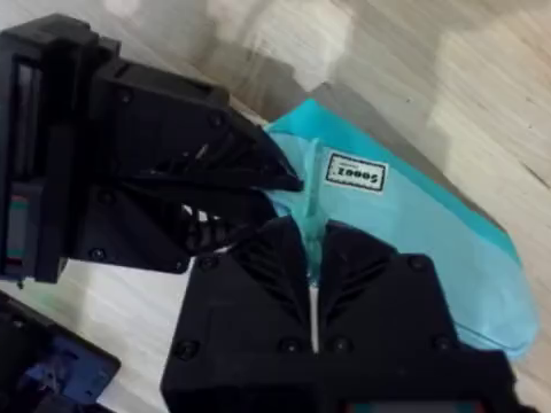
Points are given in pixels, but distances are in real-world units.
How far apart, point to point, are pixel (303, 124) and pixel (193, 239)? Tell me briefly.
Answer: The 3D distance between pixel (303, 124) and pixel (193, 239) comes to 0.091 m.
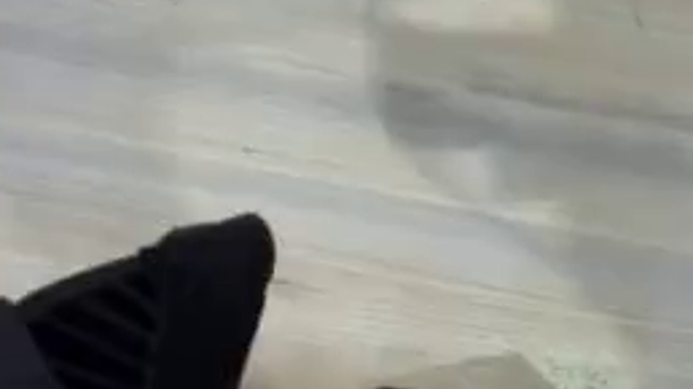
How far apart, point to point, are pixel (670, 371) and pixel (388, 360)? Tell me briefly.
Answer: The 3D distance between pixel (670, 371) and pixel (388, 360) comes to 0.136 m.
